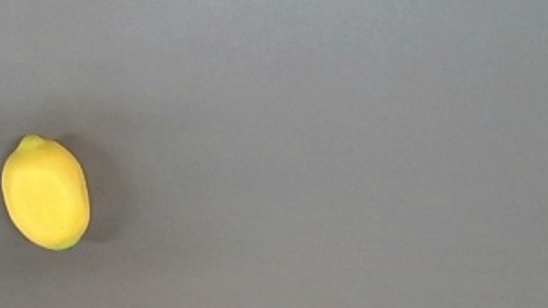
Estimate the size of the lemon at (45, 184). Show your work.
Actual size ≈ 8.3 cm
Edge pixels: (45, 138), (45, 248)
Size in the image = 248 − 138 = 110 px
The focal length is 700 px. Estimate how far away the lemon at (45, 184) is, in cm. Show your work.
Depth = focal length × actual size ÷ size in the image = 700 × 8.3 ÷ 110 = 52.8 cm
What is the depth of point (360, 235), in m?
0.580
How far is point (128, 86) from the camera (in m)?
0.550
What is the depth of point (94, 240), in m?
0.581
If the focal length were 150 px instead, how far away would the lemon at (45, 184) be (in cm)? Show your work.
Depth = focal length × actual size ÷ size in the image = 150 × 8.3 ÷ 110 = 11.3 cm
